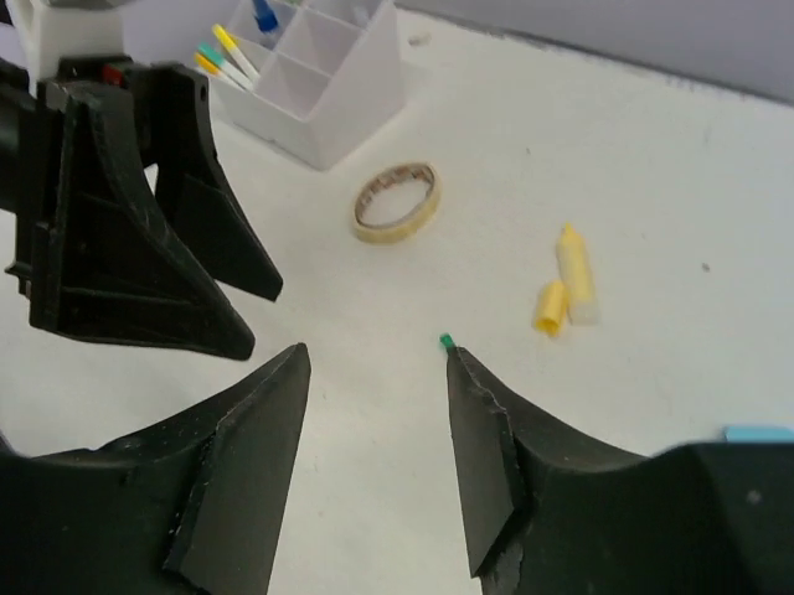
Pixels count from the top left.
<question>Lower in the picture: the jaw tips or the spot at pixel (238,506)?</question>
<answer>The spot at pixel (238,506)</answer>
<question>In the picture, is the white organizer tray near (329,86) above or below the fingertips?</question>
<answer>Above</answer>
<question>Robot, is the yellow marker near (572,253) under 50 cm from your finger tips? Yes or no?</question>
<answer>Yes</answer>
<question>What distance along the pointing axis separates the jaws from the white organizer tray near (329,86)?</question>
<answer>~385 mm</answer>
